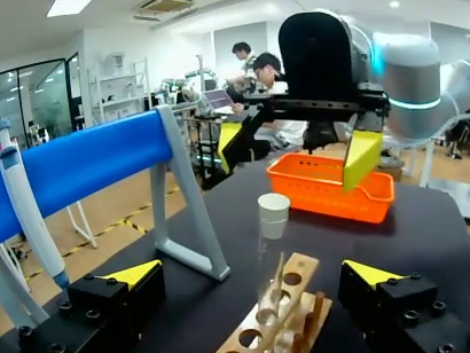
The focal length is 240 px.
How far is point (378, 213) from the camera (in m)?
0.459
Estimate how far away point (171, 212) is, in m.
2.081
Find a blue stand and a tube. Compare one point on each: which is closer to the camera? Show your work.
Blue stand: pixel (68, 177), depth ~ 19.9 cm
Tube: pixel (272, 234), depth ~ 16.1 cm
Compare the depths: 16.1 < 19.9
Closer to the camera: tube
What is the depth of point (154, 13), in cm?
354.4
